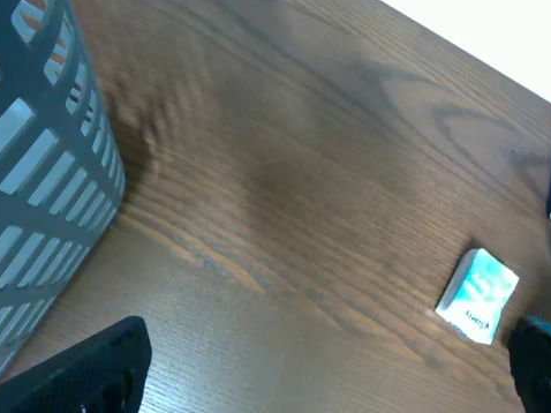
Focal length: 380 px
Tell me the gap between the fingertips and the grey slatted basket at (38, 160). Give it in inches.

Around 6.9 inches.

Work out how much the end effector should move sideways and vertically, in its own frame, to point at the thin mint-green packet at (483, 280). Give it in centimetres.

14.7 centimetres right; 14.4 centimetres down.

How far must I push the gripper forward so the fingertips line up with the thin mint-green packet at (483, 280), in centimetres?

Around 21.3 centimetres.

